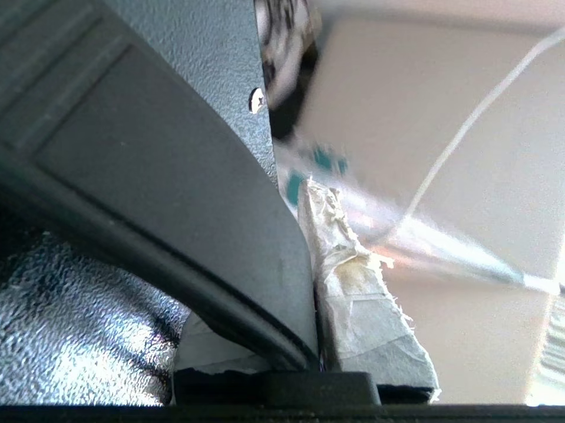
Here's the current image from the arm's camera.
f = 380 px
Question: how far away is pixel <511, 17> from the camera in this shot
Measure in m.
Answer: About 0.70 m.

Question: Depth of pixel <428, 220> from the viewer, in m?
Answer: It's roughly 0.67 m from the lens.

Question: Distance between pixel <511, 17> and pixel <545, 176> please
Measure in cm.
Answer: About 29 cm apart.

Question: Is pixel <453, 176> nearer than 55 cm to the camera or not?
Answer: no

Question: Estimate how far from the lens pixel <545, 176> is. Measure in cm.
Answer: The depth is 66 cm.

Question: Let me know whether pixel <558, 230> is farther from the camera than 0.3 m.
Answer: yes

